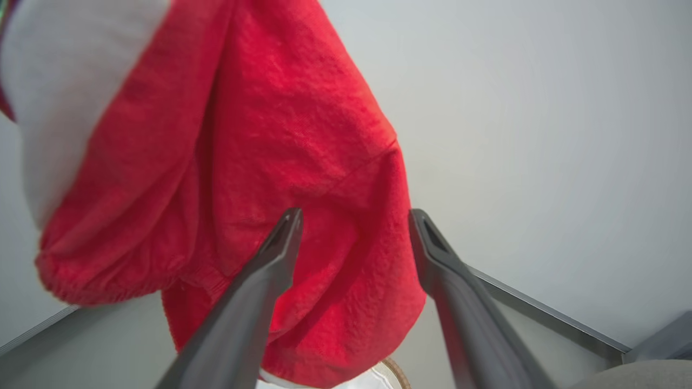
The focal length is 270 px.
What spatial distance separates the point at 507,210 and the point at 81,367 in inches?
33.49

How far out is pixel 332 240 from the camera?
0.141 m

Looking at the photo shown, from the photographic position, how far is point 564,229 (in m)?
0.479

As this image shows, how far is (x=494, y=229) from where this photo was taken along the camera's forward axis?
553 millimetres

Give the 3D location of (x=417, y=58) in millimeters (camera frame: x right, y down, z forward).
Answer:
(132, -251, 488)

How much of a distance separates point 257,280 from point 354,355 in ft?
0.328

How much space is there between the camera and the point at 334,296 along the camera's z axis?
0.148 meters

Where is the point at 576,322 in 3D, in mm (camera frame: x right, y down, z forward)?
(486, 273, 538)

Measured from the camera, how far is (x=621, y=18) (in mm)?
322

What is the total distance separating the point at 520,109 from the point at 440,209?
0.254 meters

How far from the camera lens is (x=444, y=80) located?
48.0 cm

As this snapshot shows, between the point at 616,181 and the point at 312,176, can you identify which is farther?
the point at 616,181

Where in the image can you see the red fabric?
(281, 135)

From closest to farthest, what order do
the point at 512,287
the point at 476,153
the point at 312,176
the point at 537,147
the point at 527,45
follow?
the point at 312,176 < the point at 527,45 < the point at 537,147 < the point at 476,153 < the point at 512,287

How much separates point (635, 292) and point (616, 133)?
0.995 ft

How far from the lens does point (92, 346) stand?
474mm

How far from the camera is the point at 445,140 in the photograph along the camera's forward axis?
52.8cm

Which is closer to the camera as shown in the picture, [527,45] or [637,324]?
[527,45]
